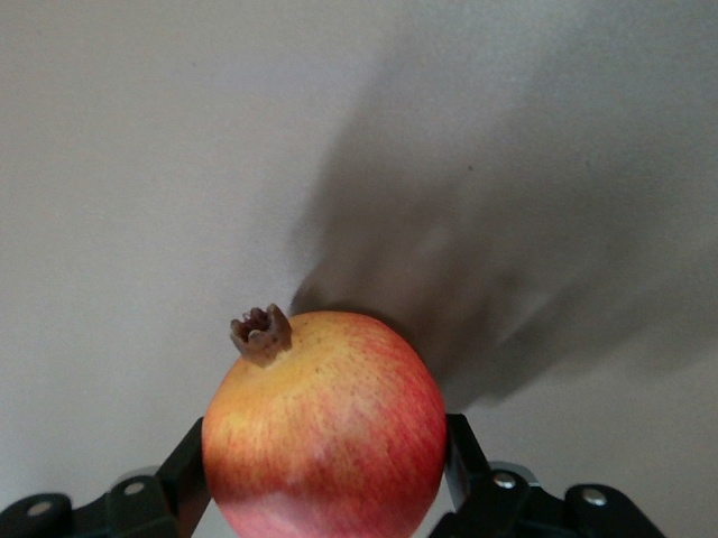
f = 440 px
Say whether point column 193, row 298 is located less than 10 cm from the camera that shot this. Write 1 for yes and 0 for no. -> 0
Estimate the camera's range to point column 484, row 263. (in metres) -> 0.138 m.
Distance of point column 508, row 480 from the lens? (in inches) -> 4.2 in.
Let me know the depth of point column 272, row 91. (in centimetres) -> 13.5 cm.
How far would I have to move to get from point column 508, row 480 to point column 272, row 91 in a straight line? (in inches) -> 5.1 in.
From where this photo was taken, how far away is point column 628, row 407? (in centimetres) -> 14.4 cm.
